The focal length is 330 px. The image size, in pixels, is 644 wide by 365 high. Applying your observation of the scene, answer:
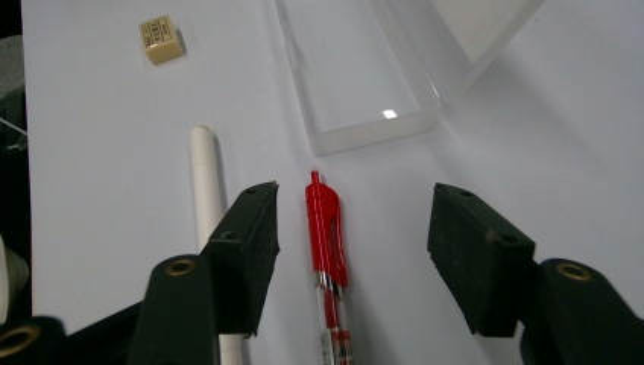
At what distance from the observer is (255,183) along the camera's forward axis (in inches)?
7.05

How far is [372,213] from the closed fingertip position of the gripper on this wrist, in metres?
0.055

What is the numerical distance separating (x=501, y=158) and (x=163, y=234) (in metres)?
0.181

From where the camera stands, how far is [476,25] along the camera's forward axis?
153 mm

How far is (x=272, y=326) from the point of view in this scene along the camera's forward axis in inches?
5.66

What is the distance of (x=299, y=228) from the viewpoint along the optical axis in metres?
0.164

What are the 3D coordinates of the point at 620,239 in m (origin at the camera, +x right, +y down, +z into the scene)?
(0.135, 0.026, 0.148)

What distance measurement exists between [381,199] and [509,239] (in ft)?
0.318

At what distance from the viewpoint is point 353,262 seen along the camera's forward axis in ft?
0.504

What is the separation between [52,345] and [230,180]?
5.14 inches

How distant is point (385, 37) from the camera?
0.738ft

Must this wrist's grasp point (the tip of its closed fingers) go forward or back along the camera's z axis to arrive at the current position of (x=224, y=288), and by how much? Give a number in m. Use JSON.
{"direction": "back", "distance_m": 0.041}

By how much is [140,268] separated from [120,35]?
0.628ft

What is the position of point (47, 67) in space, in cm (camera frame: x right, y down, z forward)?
(-20.2, -8.4, 24.2)

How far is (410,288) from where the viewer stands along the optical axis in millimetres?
146

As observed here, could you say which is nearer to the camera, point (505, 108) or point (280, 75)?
point (505, 108)

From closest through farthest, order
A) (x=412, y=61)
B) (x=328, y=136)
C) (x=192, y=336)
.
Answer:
(x=192, y=336), (x=328, y=136), (x=412, y=61)

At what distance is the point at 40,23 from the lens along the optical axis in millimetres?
269

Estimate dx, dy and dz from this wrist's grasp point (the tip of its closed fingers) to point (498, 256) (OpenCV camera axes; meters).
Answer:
(0.029, 0.009, -0.043)

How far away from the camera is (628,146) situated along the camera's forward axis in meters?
0.169

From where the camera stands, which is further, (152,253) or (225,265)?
(152,253)

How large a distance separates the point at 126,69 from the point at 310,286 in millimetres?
203

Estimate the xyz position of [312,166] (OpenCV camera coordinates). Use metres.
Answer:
(-0.005, -0.009, 0.181)

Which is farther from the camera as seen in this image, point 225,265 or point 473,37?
point 473,37

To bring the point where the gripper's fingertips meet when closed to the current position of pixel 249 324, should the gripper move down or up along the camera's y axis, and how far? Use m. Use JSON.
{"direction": "down", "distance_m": 0.026}

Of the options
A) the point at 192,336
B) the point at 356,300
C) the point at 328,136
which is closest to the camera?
the point at 192,336

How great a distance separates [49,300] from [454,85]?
0.755 ft
